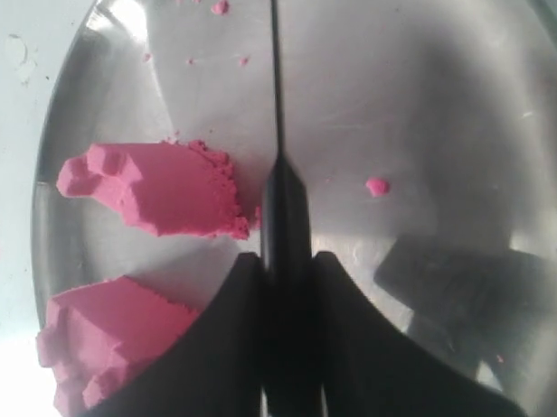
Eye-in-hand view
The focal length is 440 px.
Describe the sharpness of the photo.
Slightly soft and blurry

Range to the surface at (208,170)? Tell me briefly.
Maybe 186 mm.

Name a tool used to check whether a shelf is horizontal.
A spirit level

distance from camera to the dough halves at (101,341)? Tell me briefly.
Depth: 176 mm.

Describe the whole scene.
A black gripper holds a thin, dark tool pointing away from the camera over a shiny, round metal surface. Two large pink, crumbly lumps sit on the left, with small pink crumbs scattered around. A pale surface shows at the left edge.

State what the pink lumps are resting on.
The pink lumps are on a round, silver metal plate or tray.

